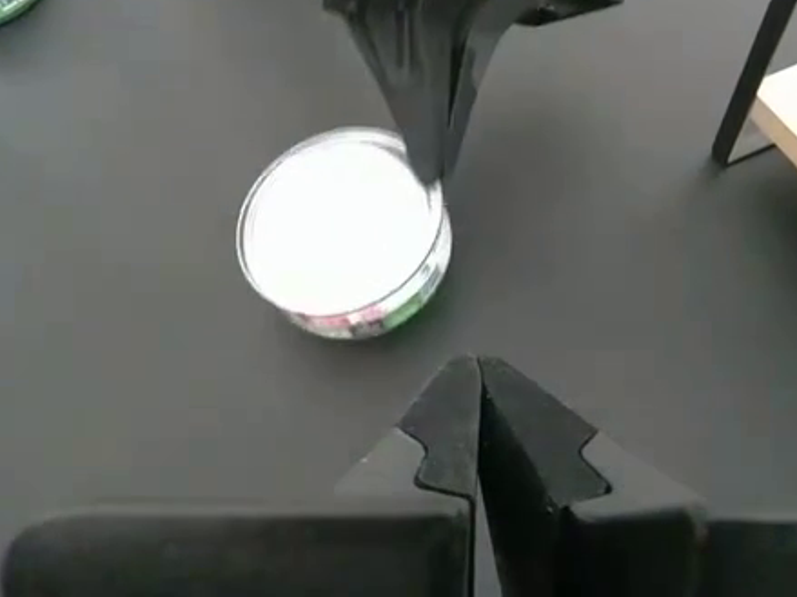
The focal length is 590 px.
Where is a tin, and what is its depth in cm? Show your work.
Pixel: (342, 227)
Edge pixels: (280, 158), (413, 315)
Apparent size = √((413 − 280)² + (315 − 158)²) = 206 px
True size ≈ 8.9 cm
Depth = focal length × true size / apparent size = 590 × 8.9 / 206 = 25.5 cm
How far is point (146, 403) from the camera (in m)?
0.260
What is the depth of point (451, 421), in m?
0.076
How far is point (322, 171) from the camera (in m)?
0.253
